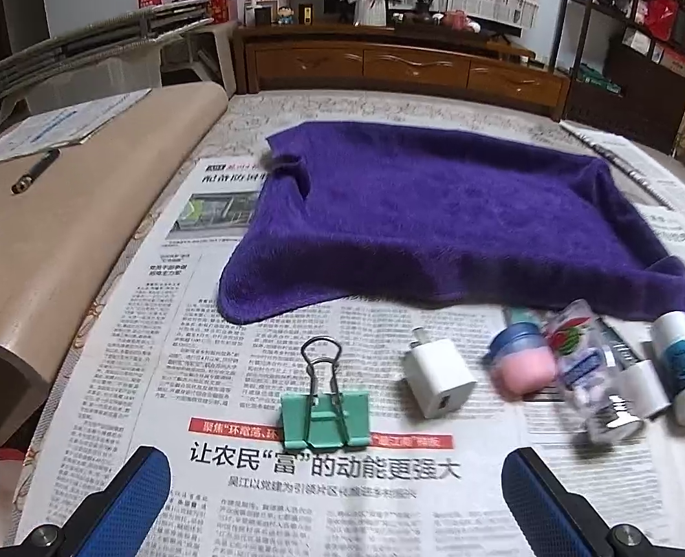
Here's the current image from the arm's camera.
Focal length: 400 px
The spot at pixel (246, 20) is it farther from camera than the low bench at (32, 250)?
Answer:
Yes
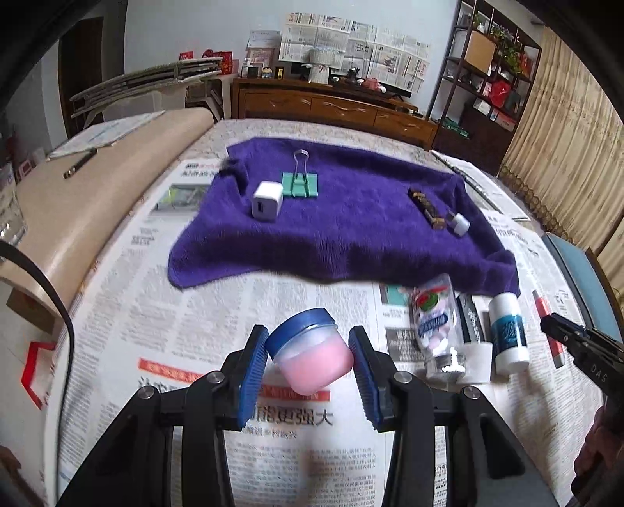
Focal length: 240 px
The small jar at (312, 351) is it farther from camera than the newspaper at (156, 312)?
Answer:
No
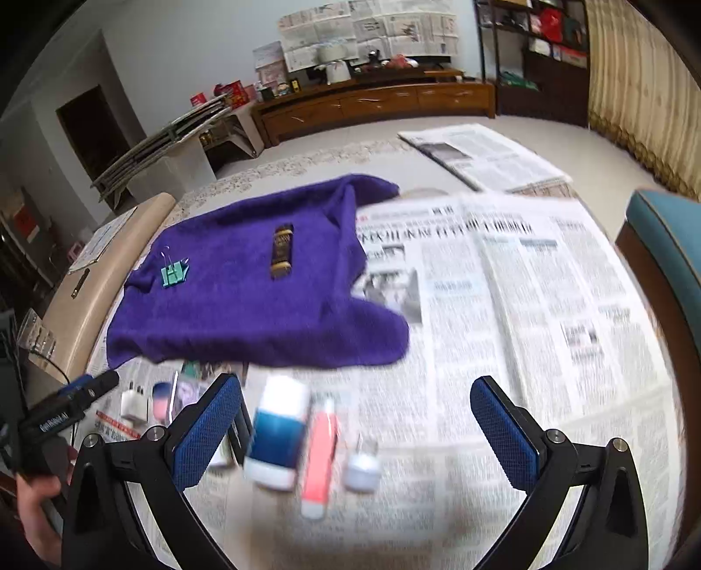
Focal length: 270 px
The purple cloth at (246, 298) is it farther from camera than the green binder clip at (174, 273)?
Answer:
No
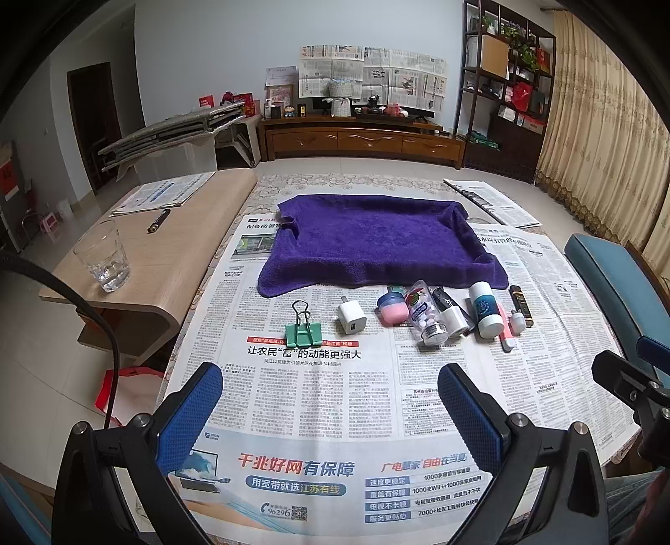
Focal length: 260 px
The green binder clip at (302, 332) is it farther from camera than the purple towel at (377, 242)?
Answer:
No
